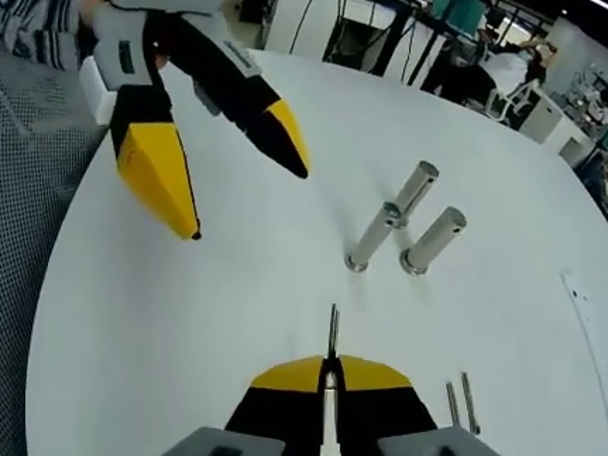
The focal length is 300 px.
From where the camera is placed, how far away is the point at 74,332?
0.137 metres

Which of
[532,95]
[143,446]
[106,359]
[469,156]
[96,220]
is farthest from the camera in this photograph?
[532,95]

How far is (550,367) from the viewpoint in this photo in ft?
0.669

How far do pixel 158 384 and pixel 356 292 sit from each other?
14.8 centimetres

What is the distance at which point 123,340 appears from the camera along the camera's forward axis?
146 millimetres

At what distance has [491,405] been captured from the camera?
0.171 m

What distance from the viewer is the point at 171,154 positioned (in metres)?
0.102

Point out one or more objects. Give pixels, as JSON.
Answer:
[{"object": "cotter pin", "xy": [332, 329]}]

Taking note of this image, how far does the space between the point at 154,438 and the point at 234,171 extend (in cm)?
21.6

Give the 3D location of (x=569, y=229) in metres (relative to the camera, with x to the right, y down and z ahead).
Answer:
(0.508, 0.005, 0.404)

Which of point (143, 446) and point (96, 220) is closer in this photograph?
point (143, 446)

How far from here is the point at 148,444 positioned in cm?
11.4

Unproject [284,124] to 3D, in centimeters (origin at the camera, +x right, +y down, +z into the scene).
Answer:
(-1.1, -5.9, 16.3)

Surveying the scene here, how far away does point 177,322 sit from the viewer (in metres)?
0.165

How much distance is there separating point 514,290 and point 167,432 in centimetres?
33.3

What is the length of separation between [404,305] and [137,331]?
0.617 feet

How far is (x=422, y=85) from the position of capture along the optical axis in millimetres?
1948

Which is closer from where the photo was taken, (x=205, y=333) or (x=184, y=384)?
(x=184, y=384)
